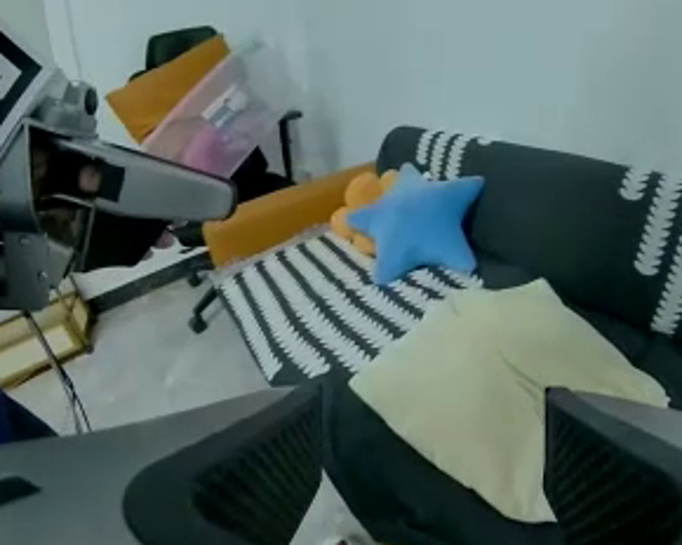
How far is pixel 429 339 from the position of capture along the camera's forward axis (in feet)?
2.118

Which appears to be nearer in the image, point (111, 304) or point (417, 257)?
point (417, 257)

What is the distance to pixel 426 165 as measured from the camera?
941 millimetres

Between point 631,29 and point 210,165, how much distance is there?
4.134 ft

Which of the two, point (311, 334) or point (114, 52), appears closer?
point (311, 334)

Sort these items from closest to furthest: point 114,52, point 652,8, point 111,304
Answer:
point 652,8
point 114,52
point 111,304

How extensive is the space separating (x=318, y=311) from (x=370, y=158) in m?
0.801

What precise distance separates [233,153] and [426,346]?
0.979 m

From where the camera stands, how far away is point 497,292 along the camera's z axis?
2.221 feet

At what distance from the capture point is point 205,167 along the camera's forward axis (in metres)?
1.212

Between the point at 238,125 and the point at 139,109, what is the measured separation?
423 millimetres

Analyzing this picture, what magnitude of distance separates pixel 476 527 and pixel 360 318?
44.5cm

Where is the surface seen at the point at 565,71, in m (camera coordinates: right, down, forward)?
(0.437, -0.400, 0.543)

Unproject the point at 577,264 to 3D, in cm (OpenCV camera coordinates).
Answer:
(47.1, -0.5, 61.6)

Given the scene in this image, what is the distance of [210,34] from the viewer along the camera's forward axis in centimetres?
134.2

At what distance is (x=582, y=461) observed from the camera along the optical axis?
0.208 ft

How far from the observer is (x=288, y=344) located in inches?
29.30

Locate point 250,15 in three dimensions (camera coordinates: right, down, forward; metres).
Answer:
(-0.471, -1.144, 1.400)

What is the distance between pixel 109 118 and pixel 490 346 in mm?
1720

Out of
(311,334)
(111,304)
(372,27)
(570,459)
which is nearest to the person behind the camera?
(570,459)

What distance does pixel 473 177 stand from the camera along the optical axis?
31.54 inches

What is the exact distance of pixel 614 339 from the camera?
20.83 inches

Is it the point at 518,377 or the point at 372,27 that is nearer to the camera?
the point at 518,377
